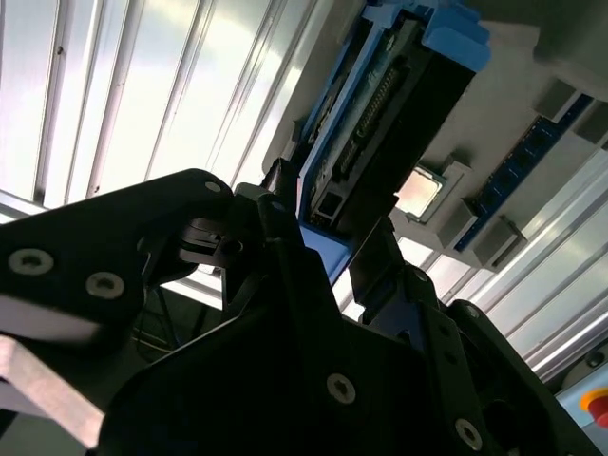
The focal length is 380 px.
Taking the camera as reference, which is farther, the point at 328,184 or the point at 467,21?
the point at 328,184

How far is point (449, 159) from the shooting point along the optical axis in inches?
10.44

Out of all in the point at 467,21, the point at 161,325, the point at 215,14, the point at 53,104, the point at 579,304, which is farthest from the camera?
the point at 161,325

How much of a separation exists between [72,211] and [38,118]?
0.261 m

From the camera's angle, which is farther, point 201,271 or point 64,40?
point 201,271

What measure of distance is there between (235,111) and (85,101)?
0.359ft

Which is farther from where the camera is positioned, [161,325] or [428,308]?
[161,325]

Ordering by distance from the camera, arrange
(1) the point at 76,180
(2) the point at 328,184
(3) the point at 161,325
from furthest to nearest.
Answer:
(3) the point at 161,325 > (1) the point at 76,180 > (2) the point at 328,184

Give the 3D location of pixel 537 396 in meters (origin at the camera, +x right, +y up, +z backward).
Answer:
(0.056, -0.041, -0.089)

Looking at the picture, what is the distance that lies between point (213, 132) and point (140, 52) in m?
0.069

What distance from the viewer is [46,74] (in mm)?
260

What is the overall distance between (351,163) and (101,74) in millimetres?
225

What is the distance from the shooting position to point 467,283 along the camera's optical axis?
13.39 inches

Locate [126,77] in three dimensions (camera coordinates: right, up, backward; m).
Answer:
(-0.121, 0.103, -0.259)

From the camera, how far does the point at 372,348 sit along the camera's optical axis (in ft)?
0.279

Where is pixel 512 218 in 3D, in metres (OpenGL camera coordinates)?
(0.165, 0.006, -0.294)

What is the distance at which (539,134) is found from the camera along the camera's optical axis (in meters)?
0.246

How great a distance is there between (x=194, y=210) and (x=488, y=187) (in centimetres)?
24.3

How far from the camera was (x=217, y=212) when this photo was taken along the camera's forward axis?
0.102 meters

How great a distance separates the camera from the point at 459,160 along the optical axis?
0.269 metres

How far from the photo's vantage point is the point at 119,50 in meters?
0.250

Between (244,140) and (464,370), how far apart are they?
232 millimetres

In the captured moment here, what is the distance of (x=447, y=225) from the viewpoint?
291mm
